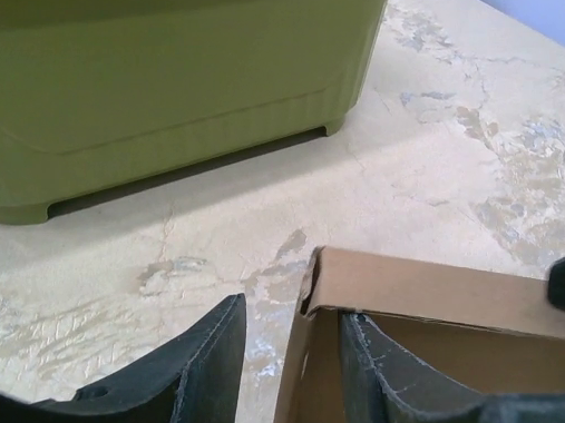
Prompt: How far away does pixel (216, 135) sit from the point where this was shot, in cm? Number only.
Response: 33

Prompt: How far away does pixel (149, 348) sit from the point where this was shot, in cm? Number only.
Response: 25

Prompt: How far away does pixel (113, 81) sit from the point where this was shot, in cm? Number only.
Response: 26

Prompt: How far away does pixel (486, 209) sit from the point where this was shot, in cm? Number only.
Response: 35

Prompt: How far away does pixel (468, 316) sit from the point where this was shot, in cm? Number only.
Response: 13

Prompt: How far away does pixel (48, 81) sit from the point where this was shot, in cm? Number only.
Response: 24

